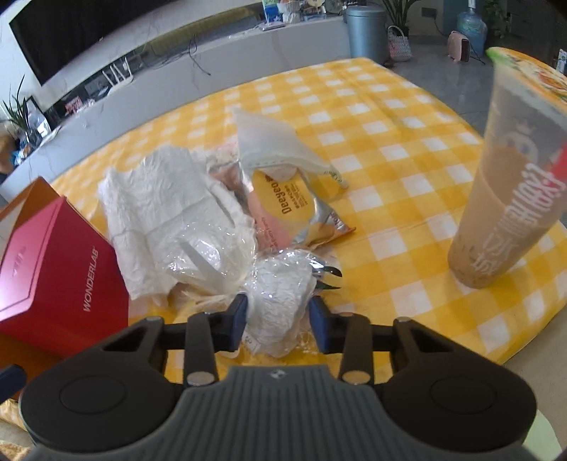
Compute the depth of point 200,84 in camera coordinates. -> 134.4 cm
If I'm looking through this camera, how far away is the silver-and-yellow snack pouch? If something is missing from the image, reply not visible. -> 22.2 cm
